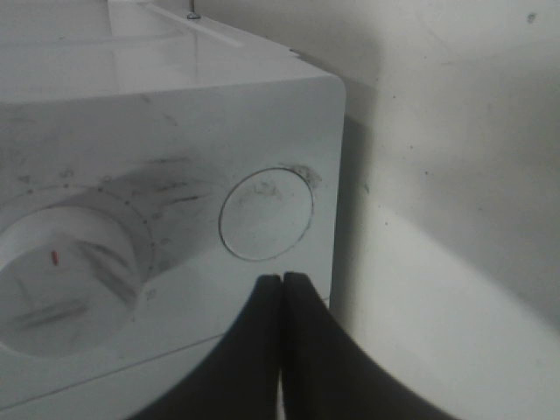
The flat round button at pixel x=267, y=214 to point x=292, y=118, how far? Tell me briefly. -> About 34 millimetres, straight-line.
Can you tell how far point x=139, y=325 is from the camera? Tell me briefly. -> That's 145 millimetres.
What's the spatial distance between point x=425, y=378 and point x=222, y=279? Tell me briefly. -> About 83 millimetres apart.
